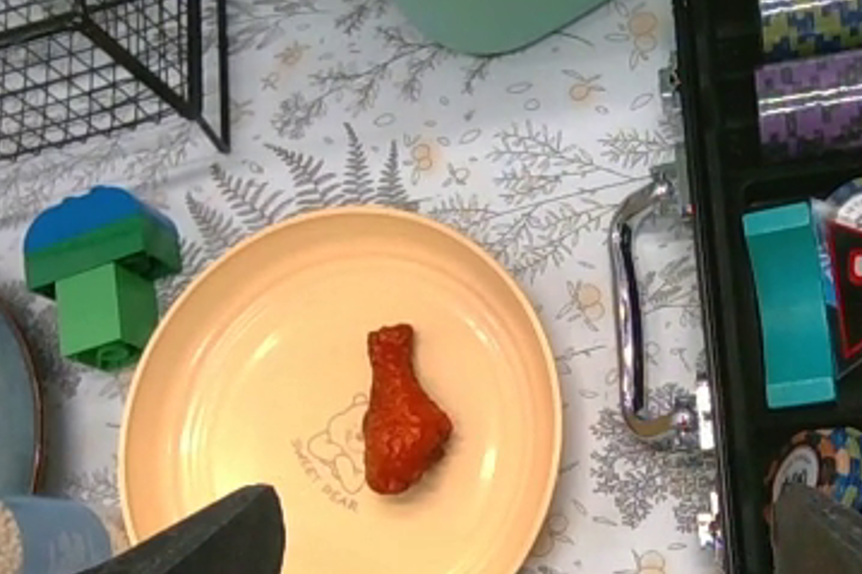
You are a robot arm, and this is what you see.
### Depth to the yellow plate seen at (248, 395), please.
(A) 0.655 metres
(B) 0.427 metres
B

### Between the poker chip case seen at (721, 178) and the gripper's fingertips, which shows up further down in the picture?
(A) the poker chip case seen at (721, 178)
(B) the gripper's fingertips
B

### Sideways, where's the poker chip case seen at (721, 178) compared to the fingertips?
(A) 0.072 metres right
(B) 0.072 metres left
A

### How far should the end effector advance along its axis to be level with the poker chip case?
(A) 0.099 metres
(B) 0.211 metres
B

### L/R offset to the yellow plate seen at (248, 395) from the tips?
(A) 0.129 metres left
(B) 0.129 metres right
A

